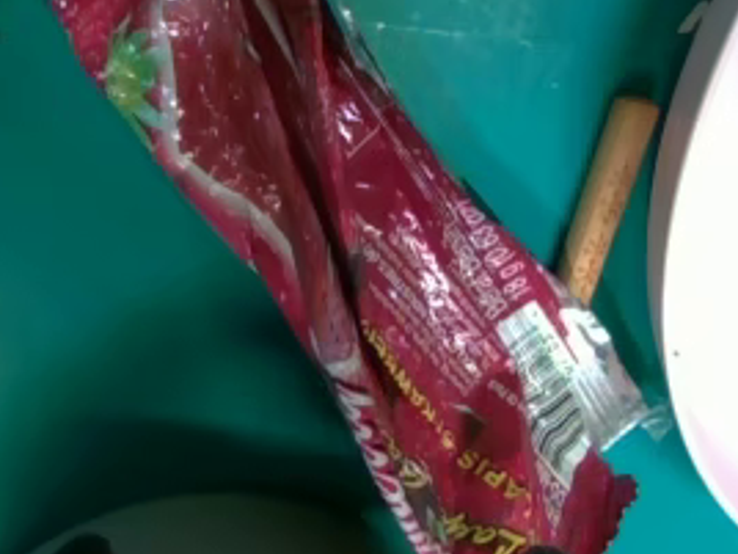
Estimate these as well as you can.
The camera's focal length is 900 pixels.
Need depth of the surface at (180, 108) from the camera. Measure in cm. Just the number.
12.5
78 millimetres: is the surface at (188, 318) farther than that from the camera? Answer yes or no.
yes
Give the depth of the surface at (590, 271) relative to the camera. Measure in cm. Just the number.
16.0
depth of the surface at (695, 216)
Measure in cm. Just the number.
14.3
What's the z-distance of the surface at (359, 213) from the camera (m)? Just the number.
0.132
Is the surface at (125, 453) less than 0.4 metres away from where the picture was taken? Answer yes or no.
yes
